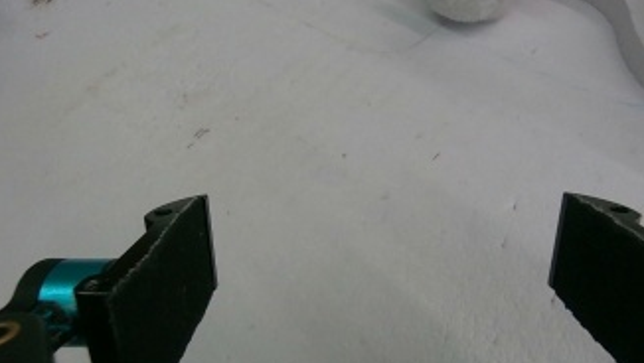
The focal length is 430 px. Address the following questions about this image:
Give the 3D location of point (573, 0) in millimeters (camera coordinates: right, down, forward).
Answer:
(147, -105, 248)

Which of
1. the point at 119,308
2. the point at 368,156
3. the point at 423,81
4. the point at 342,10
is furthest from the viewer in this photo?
the point at 342,10

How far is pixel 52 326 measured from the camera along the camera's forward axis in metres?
0.07

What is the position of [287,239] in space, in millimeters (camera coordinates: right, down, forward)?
(-15, 25, 186)

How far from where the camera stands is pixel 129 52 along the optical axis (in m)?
0.29

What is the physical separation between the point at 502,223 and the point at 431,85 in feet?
0.29

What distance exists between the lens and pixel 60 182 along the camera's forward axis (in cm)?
23.4

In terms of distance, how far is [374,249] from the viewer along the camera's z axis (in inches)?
6.94

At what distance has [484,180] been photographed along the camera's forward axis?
0.621ft

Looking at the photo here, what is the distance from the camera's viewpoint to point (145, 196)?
0.707ft

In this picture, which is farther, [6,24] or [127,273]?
[6,24]

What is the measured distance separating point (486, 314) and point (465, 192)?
5.5 cm

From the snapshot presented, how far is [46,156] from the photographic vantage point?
24.8 cm

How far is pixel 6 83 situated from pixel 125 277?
30.5 centimetres

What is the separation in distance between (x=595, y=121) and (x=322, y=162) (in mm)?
130

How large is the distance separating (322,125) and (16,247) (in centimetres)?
16.2

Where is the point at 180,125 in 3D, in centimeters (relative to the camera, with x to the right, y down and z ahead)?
(-7.8, -3.1, 24.1)

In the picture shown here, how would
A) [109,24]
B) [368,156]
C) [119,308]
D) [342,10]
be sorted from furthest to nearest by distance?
[109,24], [342,10], [368,156], [119,308]

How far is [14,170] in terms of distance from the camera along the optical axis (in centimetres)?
24.7

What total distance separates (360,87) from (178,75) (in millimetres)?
114

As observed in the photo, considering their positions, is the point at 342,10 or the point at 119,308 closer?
the point at 119,308

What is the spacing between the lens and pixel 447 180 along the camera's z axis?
0.19 meters

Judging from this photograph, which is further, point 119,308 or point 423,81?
point 423,81
